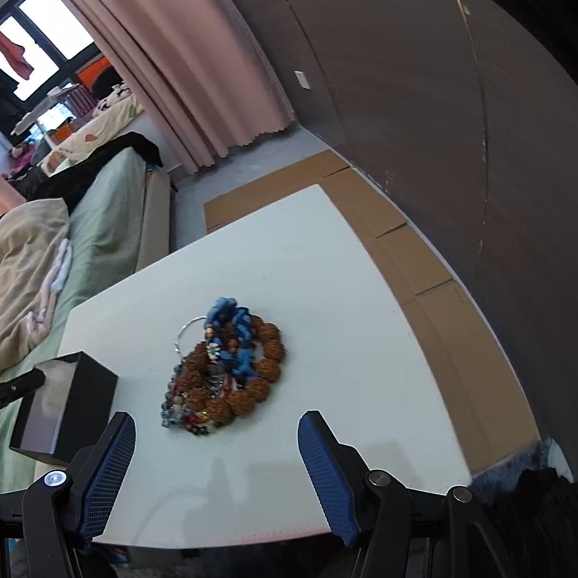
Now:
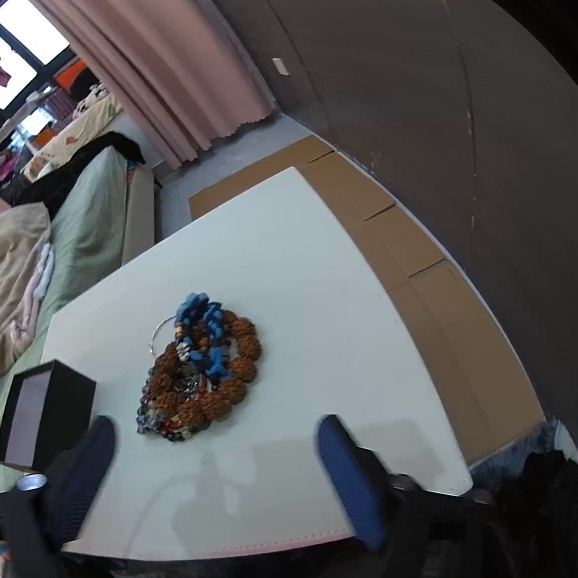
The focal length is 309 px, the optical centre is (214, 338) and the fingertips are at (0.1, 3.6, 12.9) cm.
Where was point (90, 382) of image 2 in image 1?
[113, 376]
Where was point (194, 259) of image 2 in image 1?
[220, 265]
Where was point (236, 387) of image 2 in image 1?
[262, 386]
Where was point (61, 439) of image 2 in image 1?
[83, 429]
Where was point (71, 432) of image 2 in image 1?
[95, 423]
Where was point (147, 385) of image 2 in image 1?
[172, 381]
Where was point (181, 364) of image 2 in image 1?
[209, 362]
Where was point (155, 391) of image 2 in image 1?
[185, 387]
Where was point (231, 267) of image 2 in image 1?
[257, 275]
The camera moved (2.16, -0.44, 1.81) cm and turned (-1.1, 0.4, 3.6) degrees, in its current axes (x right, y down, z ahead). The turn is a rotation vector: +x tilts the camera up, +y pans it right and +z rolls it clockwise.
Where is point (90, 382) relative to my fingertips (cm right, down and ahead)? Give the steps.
Same point in image 1: (113, 376)
Lens distortion: too large to triangulate
Depth: about 32.3 cm
Right of the camera: about -13.8 cm
Down from the camera: about 4.9 cm
Offset = (right, down, depth) - fingertips = (-13.8, 4.9, 32.3) - (0.1, 3.6, 12.9) = (-13.9, 1.3, 19.4) cm
Is that point where the fingertips would close? no
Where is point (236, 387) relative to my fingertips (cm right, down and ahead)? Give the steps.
Same point in image 1: (262, 386)
Lens distortion: small
Corrected for the turn = (262, 386) rotated by (1.1, -0.4, -3.6) degrees = (262, 377)
Disparity in x = 262 - 236 = 26 px
Pixels from centre = 262 - 214 = 48 px
Depth = (focal length * move right - pixels from centre * move ahead) / disparity = (309 * 2.16 - 48 * 1.81) / 26 = (667.44 - 86.88) / 26 = 580.56 / 26 = 22.3 cm
Right of the camera = (x - centre x) * depth / focal length = (236 - 214) * 22.3 / 309 = 1.6 cm
Down from the camera = (y - centre y) * depth / focal length = (387 - 338) * 22.3 / 309 = 3.5 cm
Offset = (right, down, depth) - fingertips = (1.6, 3.5, 22.3) - (0.1, 3.6, 12.9) = (1.5, -0.1, 9.4) cm
Is that point where the fingertips would close? no
